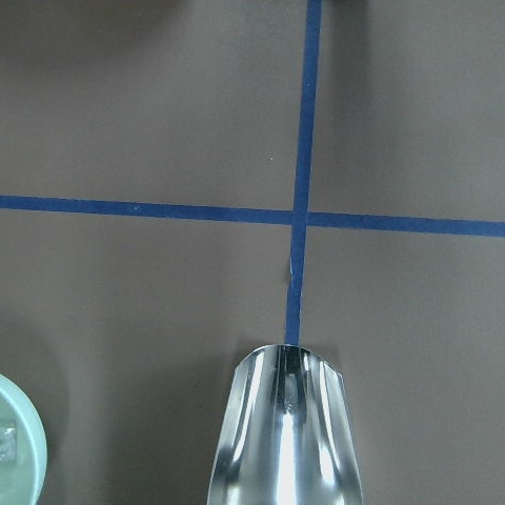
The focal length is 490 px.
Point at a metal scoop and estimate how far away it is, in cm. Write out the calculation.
Position in the image: (285, 451)
Opposite edges: (222, 425), (348, 425)
Size in the image = 348 - 222 = 126 px
True size: about 8.3 cm
Distance from the camera = focal length * true size / size in the image = 490 * 8.3 / 126 = 32.3 cm
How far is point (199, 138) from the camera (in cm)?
35.3
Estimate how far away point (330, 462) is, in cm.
31.3
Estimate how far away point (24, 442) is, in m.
0.36
